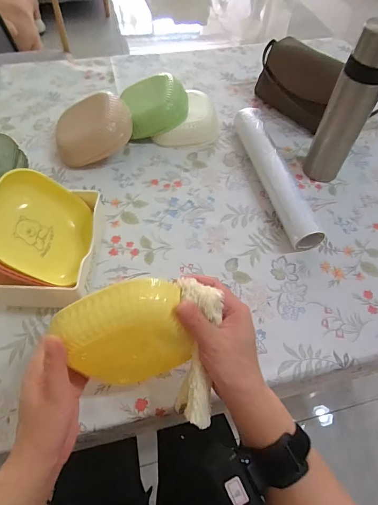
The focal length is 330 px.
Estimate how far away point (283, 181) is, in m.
0.547
